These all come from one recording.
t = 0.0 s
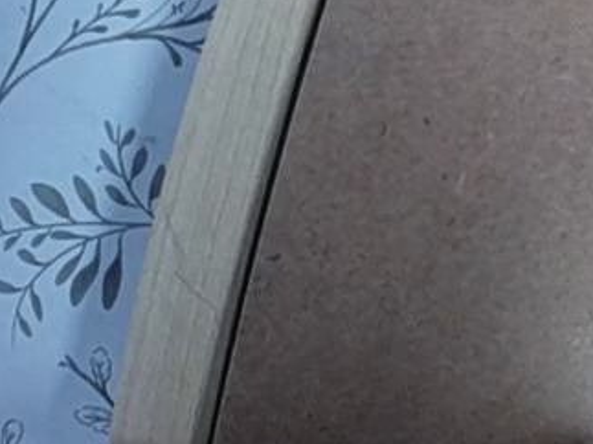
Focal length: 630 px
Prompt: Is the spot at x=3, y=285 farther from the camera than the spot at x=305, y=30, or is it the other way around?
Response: The spot at x=3, y=285.

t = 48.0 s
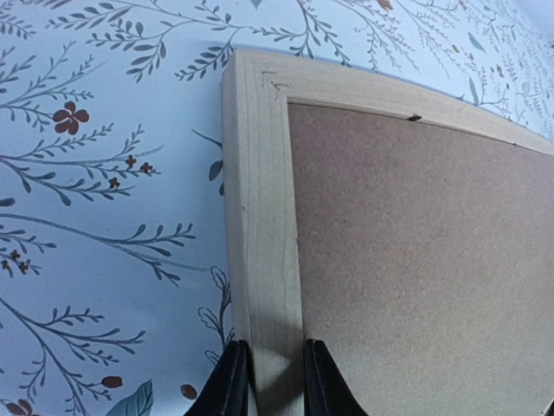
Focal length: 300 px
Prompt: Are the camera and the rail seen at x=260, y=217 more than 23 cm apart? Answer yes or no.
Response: No.

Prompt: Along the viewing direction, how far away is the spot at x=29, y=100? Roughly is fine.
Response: 9 cm.

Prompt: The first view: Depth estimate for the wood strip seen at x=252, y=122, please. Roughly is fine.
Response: 11 cm.

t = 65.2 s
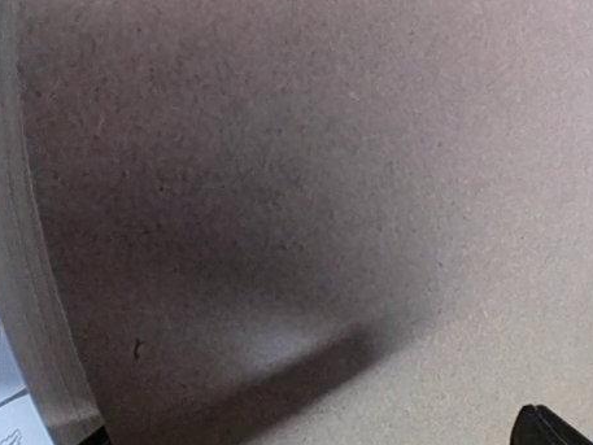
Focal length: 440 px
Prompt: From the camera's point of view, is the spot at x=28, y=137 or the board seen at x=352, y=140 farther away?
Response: The board seen at x=352, y=140.

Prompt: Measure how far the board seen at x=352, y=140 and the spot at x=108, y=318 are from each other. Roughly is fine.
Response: 8 cm.

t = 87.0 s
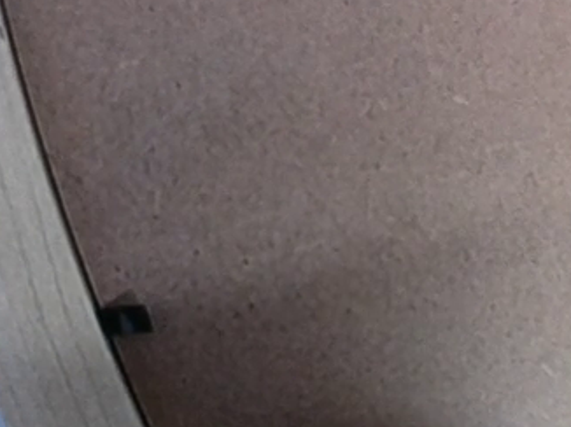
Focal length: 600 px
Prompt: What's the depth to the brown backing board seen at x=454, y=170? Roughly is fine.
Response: 10 cm.

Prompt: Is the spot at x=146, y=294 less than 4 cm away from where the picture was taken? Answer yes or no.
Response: No.

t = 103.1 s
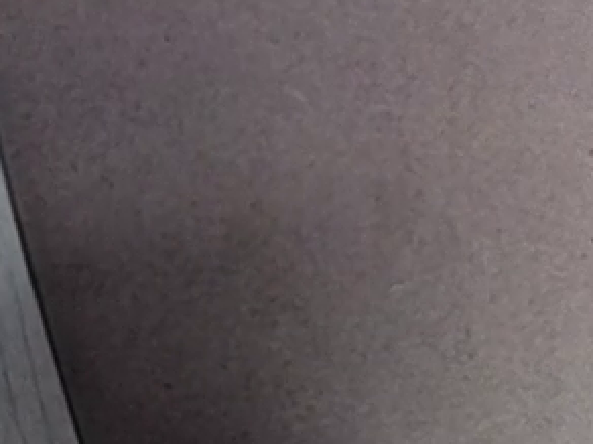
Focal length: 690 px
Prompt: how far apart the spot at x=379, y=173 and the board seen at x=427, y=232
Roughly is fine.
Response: 1 cm.

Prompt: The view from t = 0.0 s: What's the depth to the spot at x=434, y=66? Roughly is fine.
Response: 11 cm.

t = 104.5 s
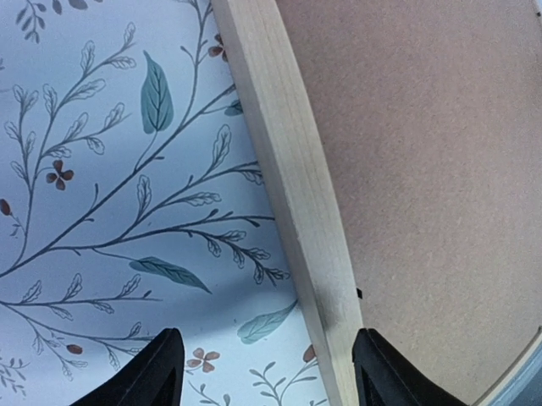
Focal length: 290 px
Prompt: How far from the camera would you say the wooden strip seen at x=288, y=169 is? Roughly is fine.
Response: 10 cm.

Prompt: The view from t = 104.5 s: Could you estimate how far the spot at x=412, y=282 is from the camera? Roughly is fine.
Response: 14 cm.

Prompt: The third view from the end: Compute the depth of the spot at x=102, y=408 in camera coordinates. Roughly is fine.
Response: 7 cm.

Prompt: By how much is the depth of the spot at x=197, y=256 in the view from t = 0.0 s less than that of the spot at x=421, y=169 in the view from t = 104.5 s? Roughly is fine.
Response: 3 cm.

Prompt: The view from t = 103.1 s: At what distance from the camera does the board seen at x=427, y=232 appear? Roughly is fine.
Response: 10 cm.

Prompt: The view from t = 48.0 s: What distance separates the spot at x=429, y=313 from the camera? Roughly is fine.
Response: 12 cm.

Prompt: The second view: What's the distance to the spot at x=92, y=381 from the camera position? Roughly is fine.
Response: 8 cm.

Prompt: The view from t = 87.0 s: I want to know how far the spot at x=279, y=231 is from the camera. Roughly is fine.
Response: 10 cm.

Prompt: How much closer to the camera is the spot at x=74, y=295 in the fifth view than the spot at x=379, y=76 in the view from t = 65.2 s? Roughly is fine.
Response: 4 cm.

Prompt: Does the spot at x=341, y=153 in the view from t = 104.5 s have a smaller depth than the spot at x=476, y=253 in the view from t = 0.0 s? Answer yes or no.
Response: No.

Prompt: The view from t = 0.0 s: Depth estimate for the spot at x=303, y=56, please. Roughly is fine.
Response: 11 cm.

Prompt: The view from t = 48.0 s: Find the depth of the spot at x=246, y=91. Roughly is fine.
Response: 10 cm.

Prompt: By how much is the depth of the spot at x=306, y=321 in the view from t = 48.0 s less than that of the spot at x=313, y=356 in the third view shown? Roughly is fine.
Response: 3 cm.

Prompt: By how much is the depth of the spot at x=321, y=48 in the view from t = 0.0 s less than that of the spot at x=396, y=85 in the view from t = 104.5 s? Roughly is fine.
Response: 2 cm.

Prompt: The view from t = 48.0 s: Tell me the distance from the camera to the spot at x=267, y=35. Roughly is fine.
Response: 13 cm.

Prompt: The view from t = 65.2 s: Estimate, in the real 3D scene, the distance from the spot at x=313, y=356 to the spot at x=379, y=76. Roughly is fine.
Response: 9 cm.

